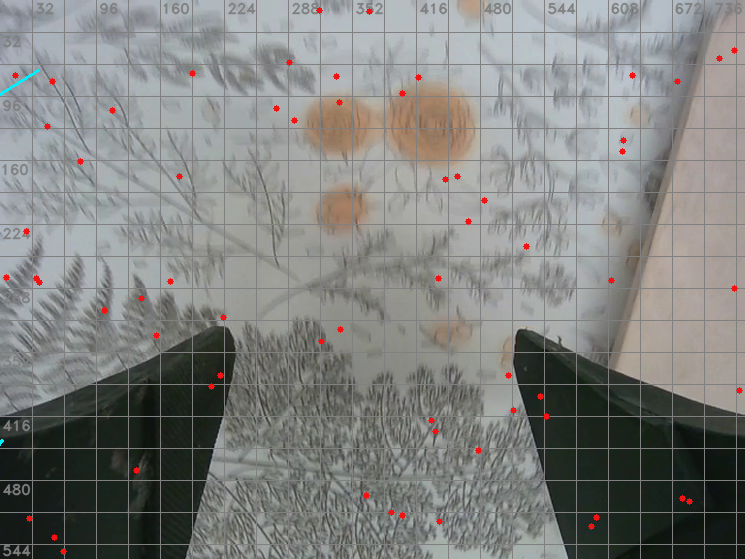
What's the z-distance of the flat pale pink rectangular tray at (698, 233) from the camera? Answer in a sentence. The flat pale pink rectangular tray at (698, 233) lies at roughly 195 millimeters from the camera.
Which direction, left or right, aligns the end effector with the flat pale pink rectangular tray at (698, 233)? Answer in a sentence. In this image, the flat pale pink rectangular tray at (698, 233) sits on the gripper's right.
